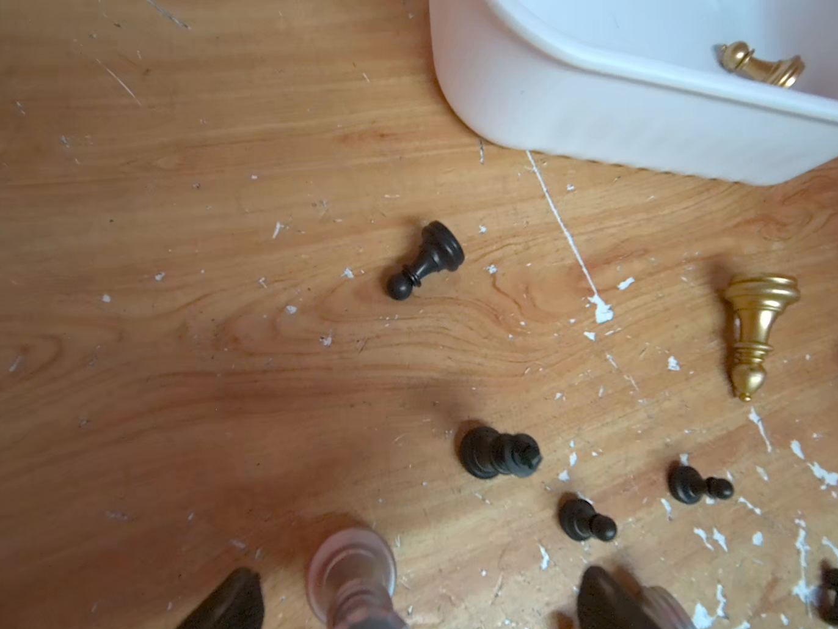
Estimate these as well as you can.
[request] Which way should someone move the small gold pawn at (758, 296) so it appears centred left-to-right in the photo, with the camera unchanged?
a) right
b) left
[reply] b)
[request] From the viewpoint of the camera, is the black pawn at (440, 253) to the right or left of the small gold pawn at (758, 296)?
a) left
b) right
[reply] a)
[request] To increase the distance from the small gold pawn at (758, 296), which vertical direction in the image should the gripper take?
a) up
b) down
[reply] b)
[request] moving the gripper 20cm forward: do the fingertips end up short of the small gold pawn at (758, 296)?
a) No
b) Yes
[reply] a)
